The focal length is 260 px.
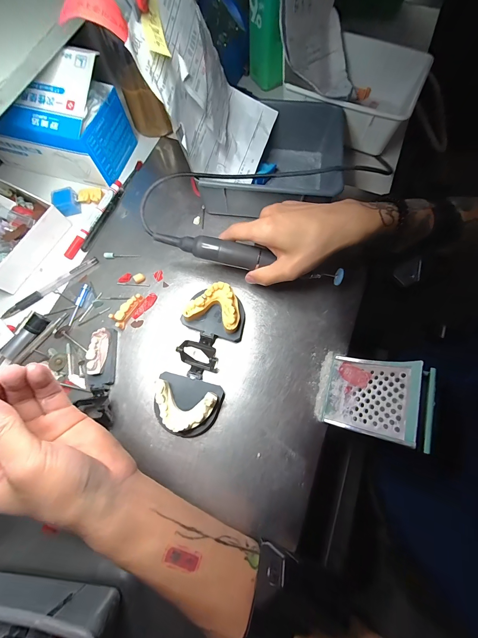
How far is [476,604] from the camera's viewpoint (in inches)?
8.71

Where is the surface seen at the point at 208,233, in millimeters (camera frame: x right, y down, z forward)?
(-42, -118, 362)

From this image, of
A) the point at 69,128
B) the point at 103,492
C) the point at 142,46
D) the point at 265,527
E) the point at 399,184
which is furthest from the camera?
the point at 399,184

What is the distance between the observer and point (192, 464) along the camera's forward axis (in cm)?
27.2

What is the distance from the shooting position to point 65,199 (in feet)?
1.196

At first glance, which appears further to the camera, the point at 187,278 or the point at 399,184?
the point at 399,184

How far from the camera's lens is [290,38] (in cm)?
31.7

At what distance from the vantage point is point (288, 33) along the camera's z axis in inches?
12.31

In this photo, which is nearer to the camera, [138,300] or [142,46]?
[142,46]

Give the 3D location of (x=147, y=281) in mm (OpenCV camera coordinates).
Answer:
(-119, -49, 341)

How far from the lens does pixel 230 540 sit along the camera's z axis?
0.208 meters

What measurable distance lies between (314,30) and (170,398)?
50.2 centimetres

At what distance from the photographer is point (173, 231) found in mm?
364

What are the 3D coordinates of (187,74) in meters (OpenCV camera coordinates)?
(-0.050, -0.239, 0.256)

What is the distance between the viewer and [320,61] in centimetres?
37.6

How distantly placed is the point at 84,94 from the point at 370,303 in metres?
0.462

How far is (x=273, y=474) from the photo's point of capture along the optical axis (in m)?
0.270

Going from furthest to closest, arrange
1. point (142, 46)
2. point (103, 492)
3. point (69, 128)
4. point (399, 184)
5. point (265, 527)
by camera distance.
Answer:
1. point (399, 184)
2. point (69, 128)
3. point (265, 527)
4. point (142, 46)
5. point (103, 492)

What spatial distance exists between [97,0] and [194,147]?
128mm

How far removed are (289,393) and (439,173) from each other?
1394mm

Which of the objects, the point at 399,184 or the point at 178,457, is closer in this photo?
the point at 178,457

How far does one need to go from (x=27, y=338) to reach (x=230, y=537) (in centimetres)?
31.0

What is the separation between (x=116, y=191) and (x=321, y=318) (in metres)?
0.342
